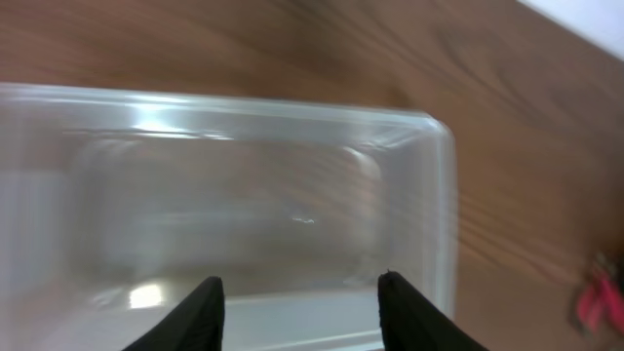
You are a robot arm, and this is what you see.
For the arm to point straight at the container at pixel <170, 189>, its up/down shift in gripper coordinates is 0.071 m down.
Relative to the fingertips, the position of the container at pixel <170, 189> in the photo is higher.
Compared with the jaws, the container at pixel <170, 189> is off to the left.
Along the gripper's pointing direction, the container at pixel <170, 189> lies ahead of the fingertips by 0.191 m.
